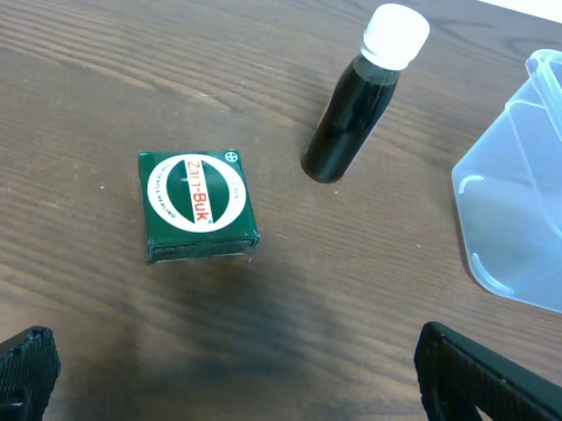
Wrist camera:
Question: I need the offset from my fingertips to the white cap along my own left/right, up/down and forward/back axes.
Answer: 8.8 cm to the right, 7.1 cm up and 14.4 cm forward to reach the white cap.

Question: How far is the small green box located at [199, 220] from the end effector fingertips?
Answer: 11.6 cm.

